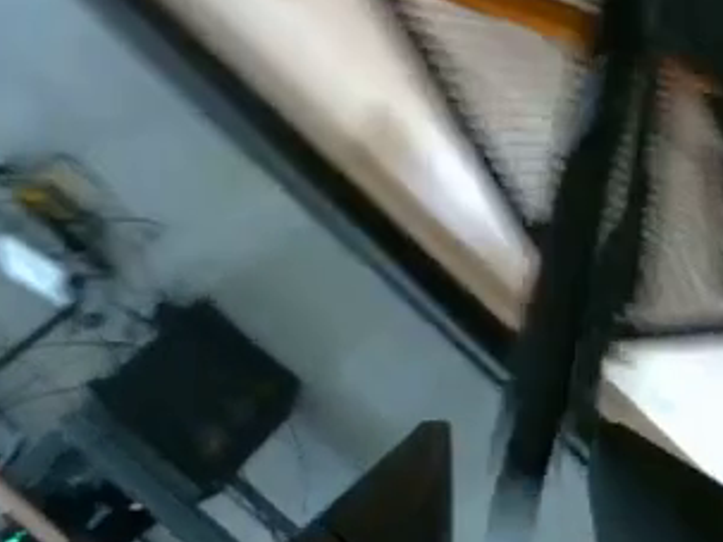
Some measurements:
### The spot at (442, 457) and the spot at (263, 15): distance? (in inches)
10.6in

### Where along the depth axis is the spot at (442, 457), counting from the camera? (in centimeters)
9.0cm

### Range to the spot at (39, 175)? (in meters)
2.929m

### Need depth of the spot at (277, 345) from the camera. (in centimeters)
264.2cm

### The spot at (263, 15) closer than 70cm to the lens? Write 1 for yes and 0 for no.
1

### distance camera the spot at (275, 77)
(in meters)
0.343m

